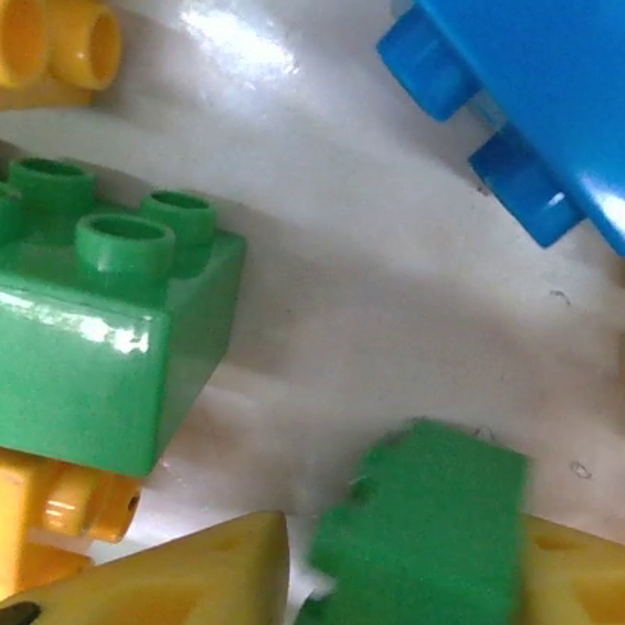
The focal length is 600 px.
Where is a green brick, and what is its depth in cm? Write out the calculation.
Location: (419, 551)
Opposite edges: (317, 533), (518, 582)
Apparent size = sqrt((518 - 317)**2 + (582 - 533)**2) = 207 px
Real size ~ 2.3 cm
Distance = focal length * real size / apparent size = 600 * 2.3 / 207 = 6.7 cm
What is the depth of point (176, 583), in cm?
7.0
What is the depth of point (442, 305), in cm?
8.8
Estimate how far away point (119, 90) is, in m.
0.078
